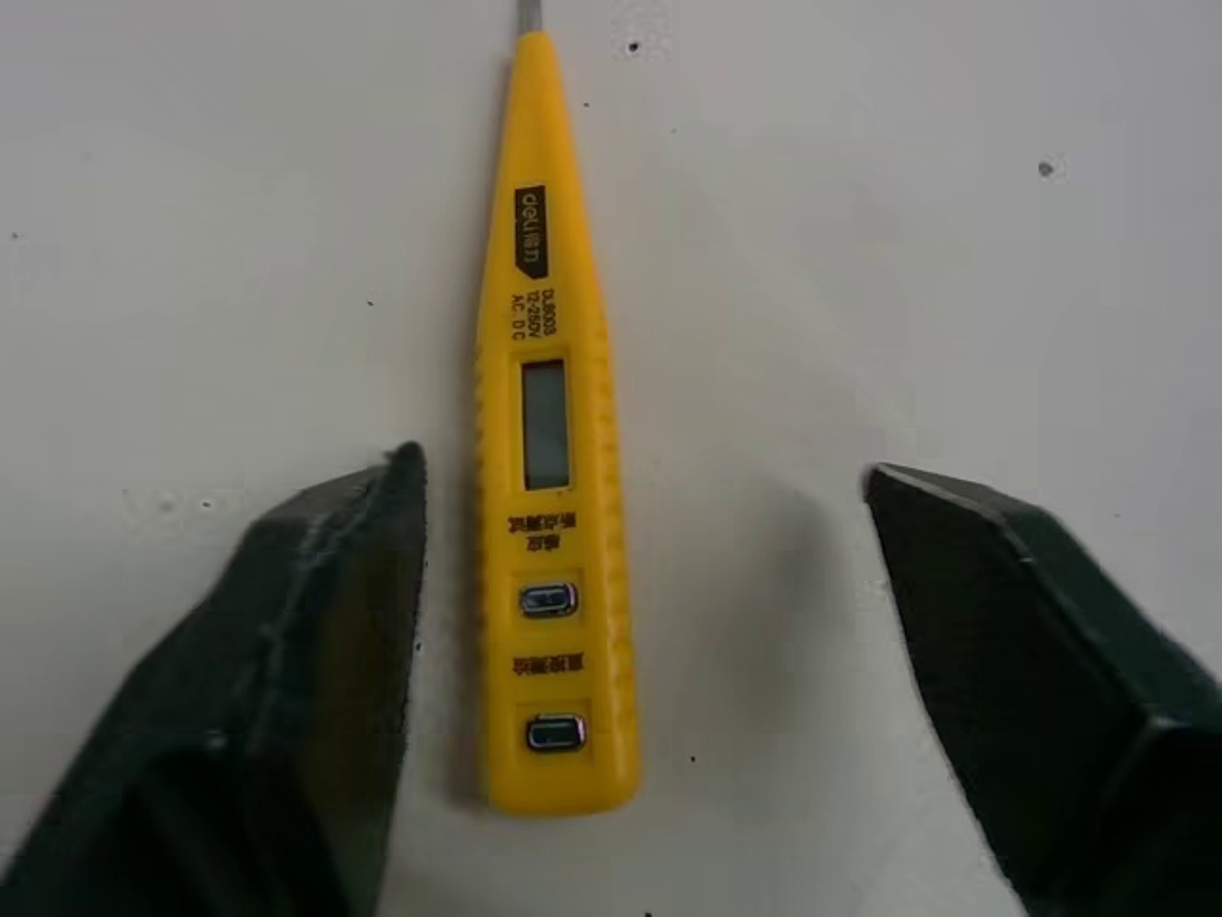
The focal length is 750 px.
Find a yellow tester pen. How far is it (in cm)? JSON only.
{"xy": [550, 574], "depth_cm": 8.9}
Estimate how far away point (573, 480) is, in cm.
9.3
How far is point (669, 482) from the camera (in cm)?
10.1
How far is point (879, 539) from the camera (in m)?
0.100
